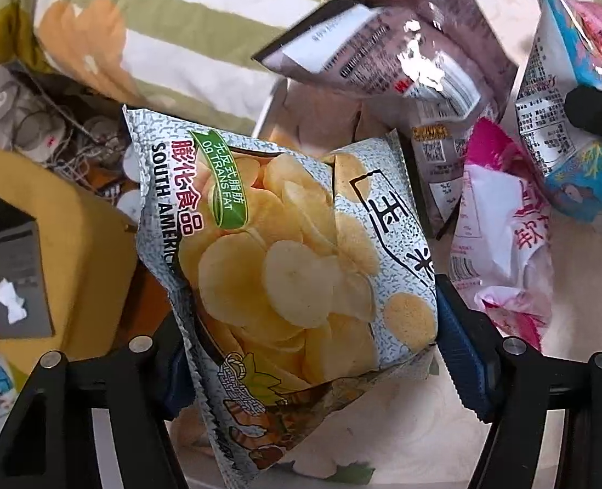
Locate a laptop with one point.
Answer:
(11,262)

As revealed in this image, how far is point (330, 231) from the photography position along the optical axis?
9.6 cm

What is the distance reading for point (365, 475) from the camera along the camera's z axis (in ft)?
0.494

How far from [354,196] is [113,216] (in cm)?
64.3

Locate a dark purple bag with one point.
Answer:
[412, 42]

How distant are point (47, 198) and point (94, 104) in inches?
15.14

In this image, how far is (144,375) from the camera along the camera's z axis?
74 mm

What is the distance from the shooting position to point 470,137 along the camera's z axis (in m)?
0.113

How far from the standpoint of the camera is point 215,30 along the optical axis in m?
0.385

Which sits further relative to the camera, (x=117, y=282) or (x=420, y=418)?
(x=117, y=282)

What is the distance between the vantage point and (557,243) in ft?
0.565

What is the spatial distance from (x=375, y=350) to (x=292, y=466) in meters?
0.107

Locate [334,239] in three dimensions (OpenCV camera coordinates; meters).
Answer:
(0.010, -0.001, 0.096)

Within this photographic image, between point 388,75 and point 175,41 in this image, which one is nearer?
point 388,75

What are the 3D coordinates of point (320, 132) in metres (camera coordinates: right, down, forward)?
(0.010, -0.059, 0.171)

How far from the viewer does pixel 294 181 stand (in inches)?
3.84

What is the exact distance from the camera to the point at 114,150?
2.589 feet

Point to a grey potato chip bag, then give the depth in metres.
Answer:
[286,272], 0.088 metres

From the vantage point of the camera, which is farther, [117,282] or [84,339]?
[117,282]

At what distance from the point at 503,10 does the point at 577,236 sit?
18.6 centimetres
